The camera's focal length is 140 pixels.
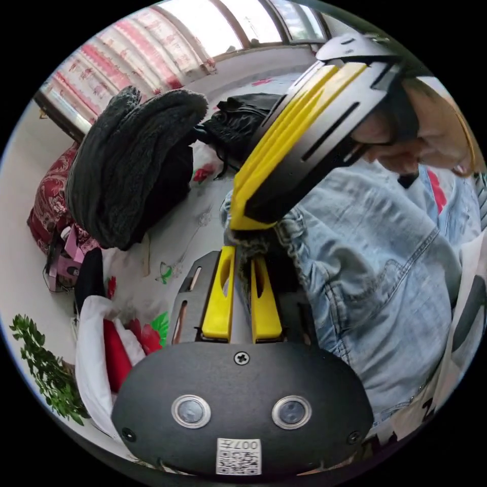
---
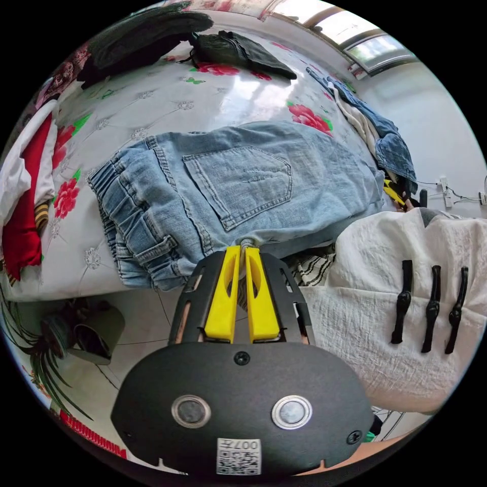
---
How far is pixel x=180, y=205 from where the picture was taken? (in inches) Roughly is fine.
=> 5 inches
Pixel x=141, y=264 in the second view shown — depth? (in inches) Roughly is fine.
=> 5 inches
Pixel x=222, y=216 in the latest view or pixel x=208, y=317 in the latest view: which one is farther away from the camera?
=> pixel x=222, y=216 in the latest view
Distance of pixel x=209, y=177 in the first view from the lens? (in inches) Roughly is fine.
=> 11 inches
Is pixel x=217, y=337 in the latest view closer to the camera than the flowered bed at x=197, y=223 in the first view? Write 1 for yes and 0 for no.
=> 1
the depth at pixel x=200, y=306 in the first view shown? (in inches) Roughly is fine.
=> 3 inches
